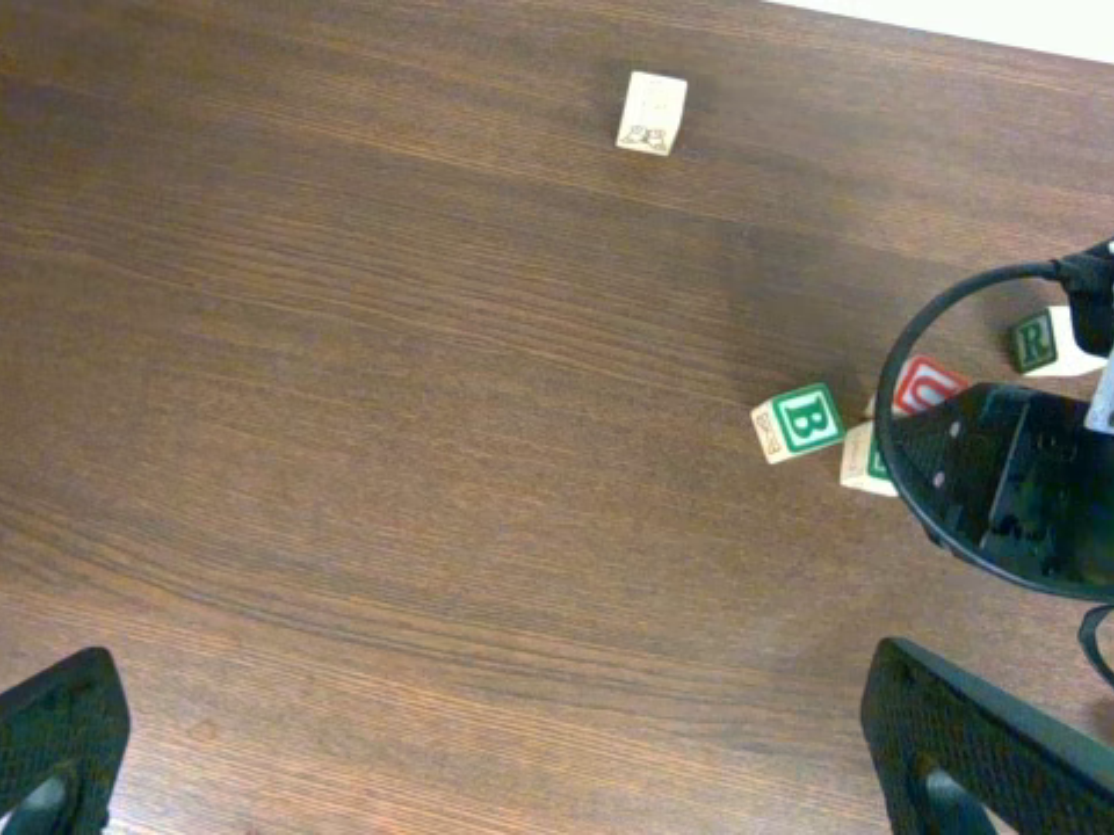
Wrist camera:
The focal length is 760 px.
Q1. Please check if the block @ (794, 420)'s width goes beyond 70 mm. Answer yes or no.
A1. No.

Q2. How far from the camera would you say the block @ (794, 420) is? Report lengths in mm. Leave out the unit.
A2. 369

